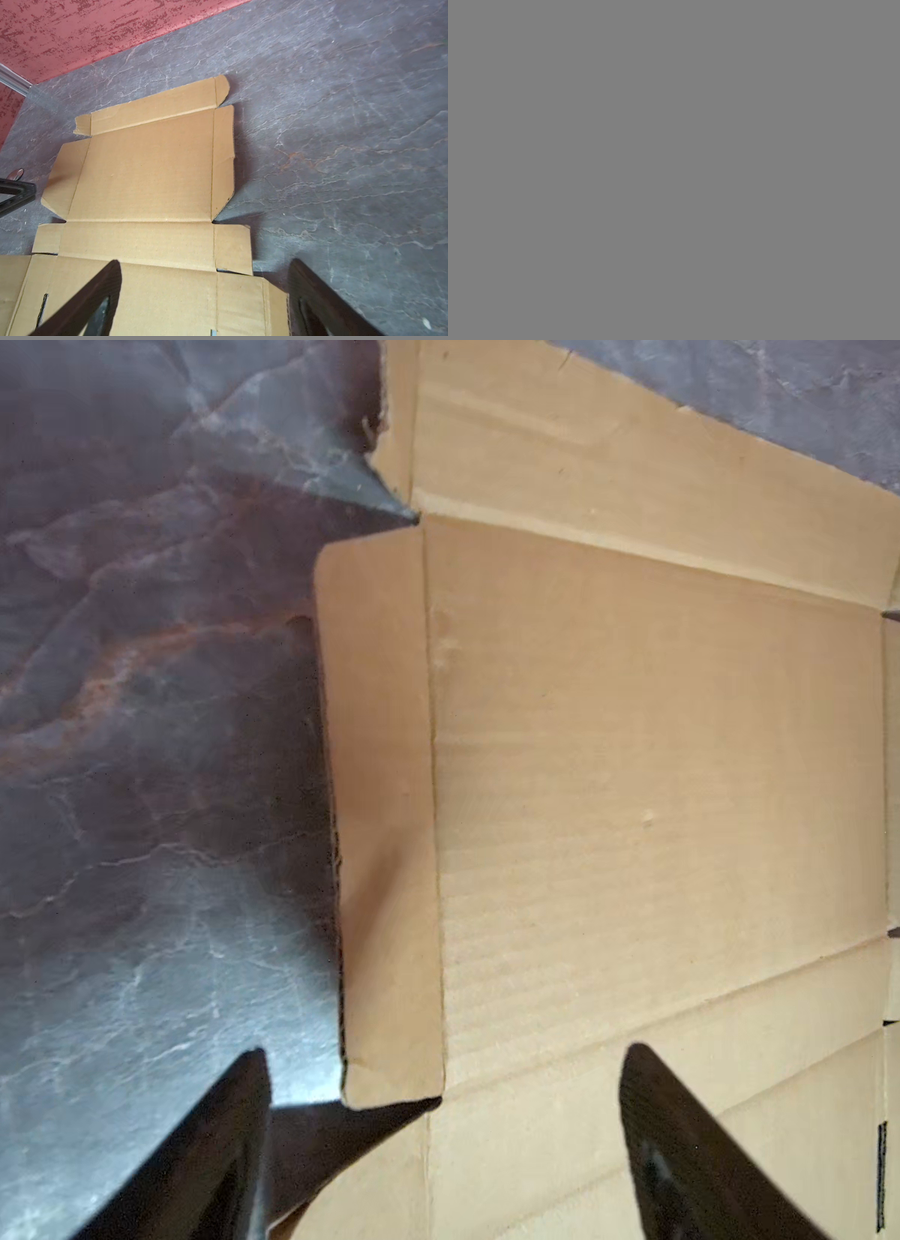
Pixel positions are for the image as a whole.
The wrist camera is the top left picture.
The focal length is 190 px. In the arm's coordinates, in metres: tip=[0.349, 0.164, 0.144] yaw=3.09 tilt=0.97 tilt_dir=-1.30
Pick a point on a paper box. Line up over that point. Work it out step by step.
Paper box: pixel (145, 174)
Where the gripper would land: (249, 262)
Offset right in the image ≈ -0.150 m
Offset up in the image ≈ 0.116 m
Image right, in the arm's axes = (cos(yaw), sin(yaw)) = (cos(3.09), sin(3.09)) = (-0.999, 0.052)
Image up, in the arm's axes = (-sin(yaw), cos(yaw)) = (-0.052, -0.999)
Move = offset right × image right + offset up × image up = -0.150 × (-0.999, 0.052) + 0.116 × (-0.052, -0.999) = (0.144, -0.124) m
Target = tip + move = (0.349, 0.164) + (0.144, -0.124) = (0.493, 0.040) m
Distance to move = √(0.144² + (-0.124)²) = 0.190 m
Lined up before moving (within 0.02 m)? 0.190 ≥ 0.02, so no
